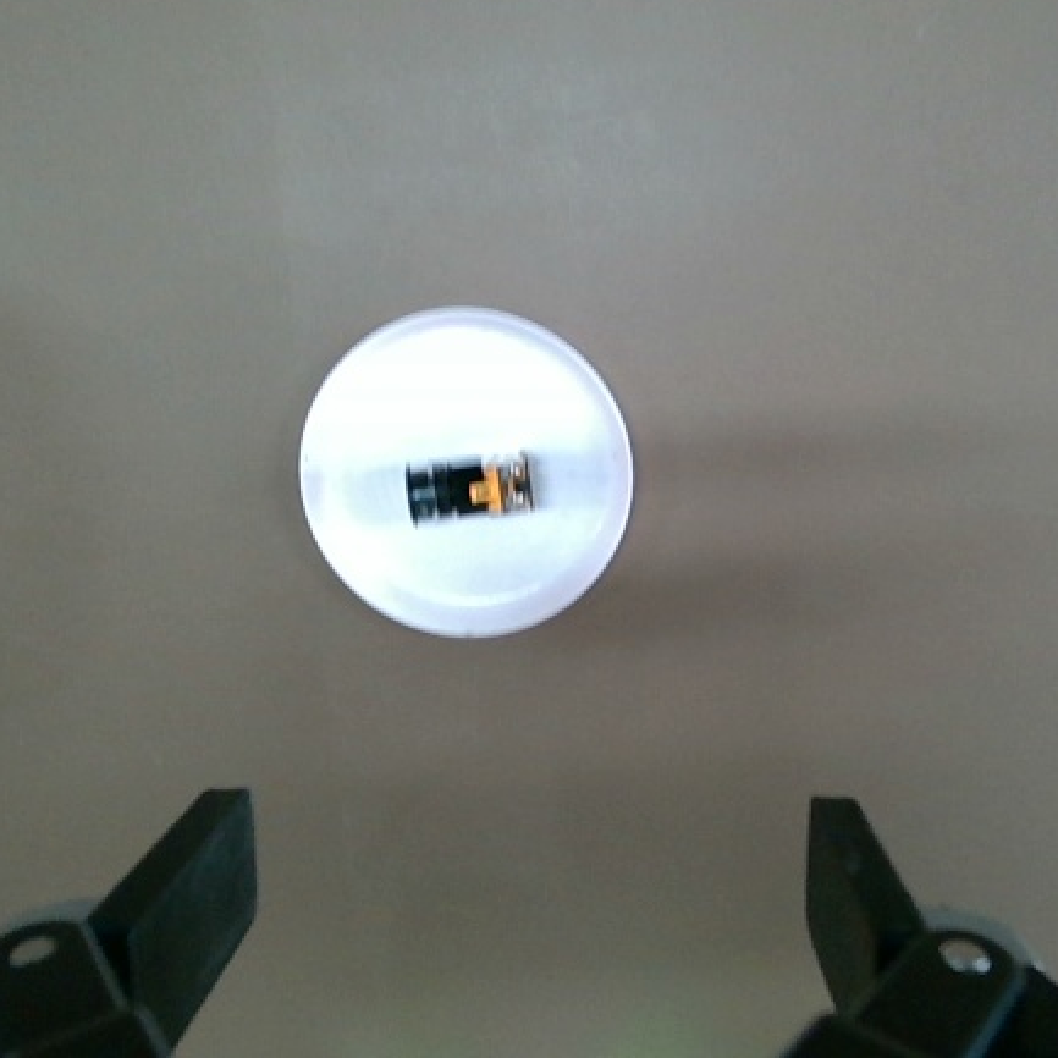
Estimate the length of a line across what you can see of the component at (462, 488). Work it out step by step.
Real size ≈ 6.5 cm
Opposite edges: (409, 495), (528, 481)
Apparent size = sqrt((528 - 409)^2 + (495 - 481)^2) = 120 px
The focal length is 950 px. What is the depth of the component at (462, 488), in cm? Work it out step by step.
Depth = focal length * real size / apparent size = 950 * 6.5 / 120 = 51.5 cm
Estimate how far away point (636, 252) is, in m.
0.523
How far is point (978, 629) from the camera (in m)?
0.570
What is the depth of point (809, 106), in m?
0.507
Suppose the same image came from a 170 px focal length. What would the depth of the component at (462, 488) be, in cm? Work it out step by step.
Depth = focal length * real size / apparent size = 170 * 6.5 / 120 = 9.2 cm
